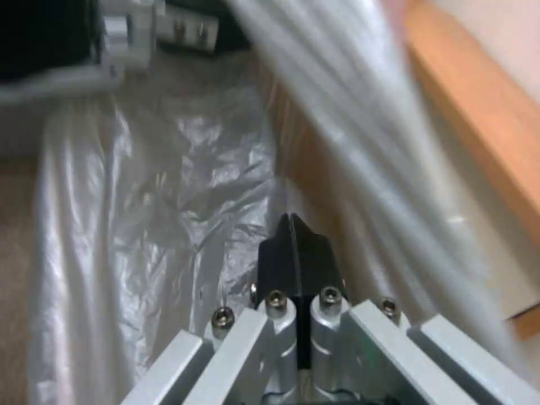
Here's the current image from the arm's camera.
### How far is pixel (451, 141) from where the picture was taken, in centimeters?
24.6 cm.

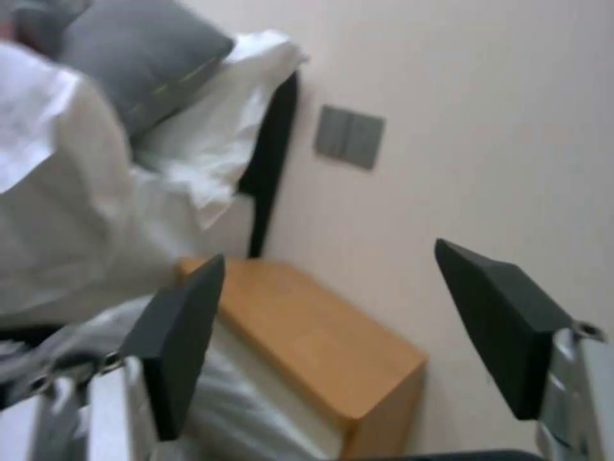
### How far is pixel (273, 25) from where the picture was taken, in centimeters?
91.4 cm.

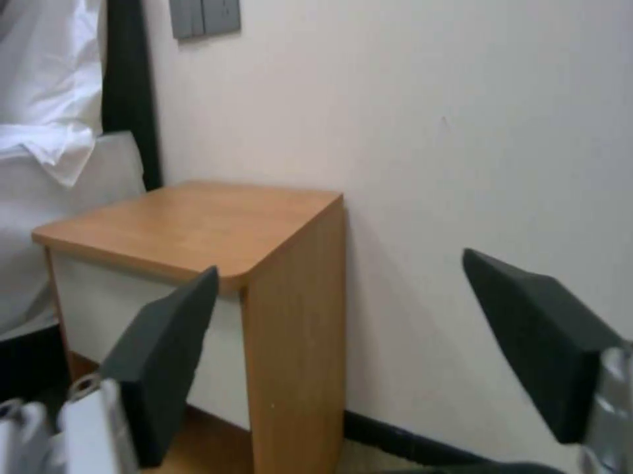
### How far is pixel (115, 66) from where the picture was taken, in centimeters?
69.6 cm.

